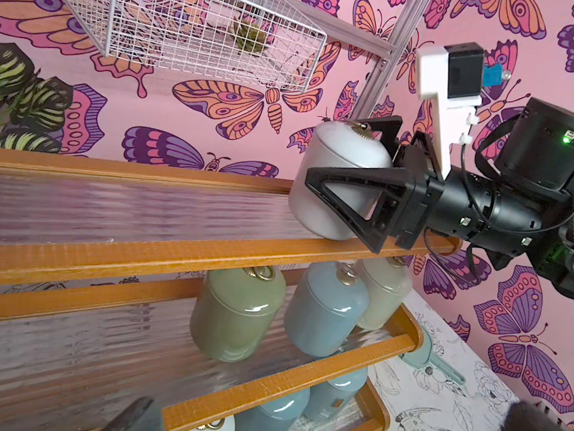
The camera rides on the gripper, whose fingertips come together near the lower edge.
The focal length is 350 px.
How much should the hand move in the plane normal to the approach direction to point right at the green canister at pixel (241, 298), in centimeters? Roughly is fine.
8 centimeters to the left and 11 centimeters down

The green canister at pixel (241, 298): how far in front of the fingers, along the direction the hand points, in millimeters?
182 millimeters

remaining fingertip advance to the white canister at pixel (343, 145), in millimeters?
216 millimeters

